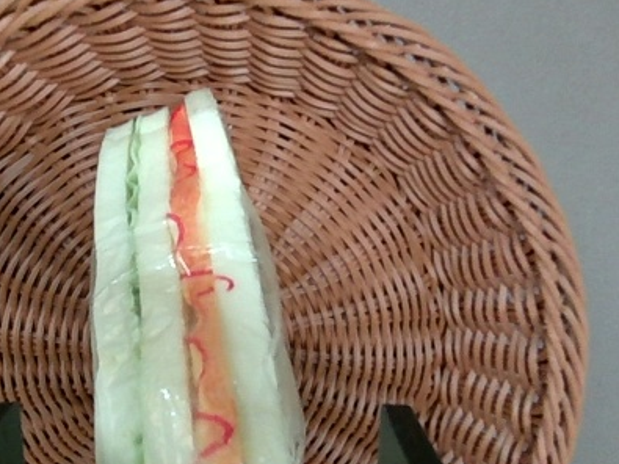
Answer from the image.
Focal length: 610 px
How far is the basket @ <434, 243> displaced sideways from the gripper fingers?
Right 9.1 centimetres
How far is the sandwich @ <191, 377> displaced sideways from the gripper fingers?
Left 0.3 centimetres
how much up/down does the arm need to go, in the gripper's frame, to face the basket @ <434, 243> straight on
Up 2.6 centimetres
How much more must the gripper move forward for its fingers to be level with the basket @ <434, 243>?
10.0 centimetres
